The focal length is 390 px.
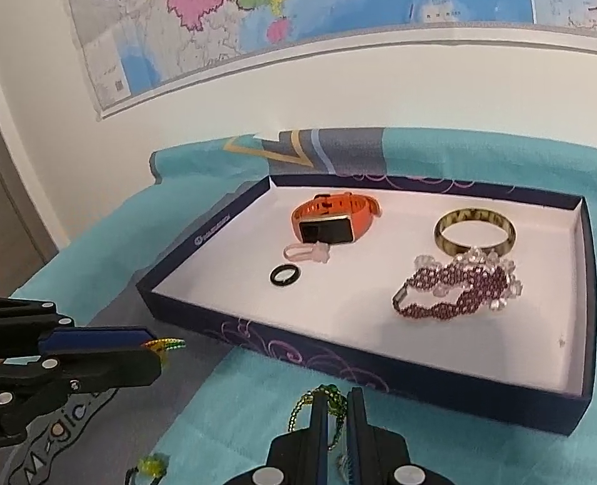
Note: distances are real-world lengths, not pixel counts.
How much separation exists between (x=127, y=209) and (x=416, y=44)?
455 mm

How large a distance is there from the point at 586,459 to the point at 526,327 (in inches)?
3.43

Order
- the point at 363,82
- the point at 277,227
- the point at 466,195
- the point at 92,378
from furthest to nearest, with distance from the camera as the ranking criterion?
the point at 363,82 > the point at 277,227 > the point at 466,195 > the point at 92,378

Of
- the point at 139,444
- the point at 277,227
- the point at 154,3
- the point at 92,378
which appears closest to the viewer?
the point at 92,378

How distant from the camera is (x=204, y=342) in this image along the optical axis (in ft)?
0.819

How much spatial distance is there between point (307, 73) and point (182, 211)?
226 millimetres

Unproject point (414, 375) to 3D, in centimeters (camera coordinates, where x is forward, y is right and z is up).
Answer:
(15.7, 5.2, -5.9)

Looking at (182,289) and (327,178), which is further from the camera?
(327,178)

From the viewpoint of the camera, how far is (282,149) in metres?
0.481

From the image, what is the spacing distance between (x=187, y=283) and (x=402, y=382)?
0.202 meters

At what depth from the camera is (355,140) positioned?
41.5 centimetres

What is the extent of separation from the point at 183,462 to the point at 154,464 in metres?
0.017

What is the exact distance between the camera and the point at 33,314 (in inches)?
6.77

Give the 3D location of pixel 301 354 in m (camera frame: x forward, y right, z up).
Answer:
(0.198, 0.001, -0.059)

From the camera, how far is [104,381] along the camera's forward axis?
136 millimetres

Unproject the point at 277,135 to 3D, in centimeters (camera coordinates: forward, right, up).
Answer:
(48.4, -2.8, 13.9)

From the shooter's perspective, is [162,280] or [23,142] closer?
[162,280]

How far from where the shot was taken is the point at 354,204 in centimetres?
33.4

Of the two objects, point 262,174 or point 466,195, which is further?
point 262,174

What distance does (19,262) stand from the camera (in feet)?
3.904

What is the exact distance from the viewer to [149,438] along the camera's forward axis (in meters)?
0.191

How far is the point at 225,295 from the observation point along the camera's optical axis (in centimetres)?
28.4

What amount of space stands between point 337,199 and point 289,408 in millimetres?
202
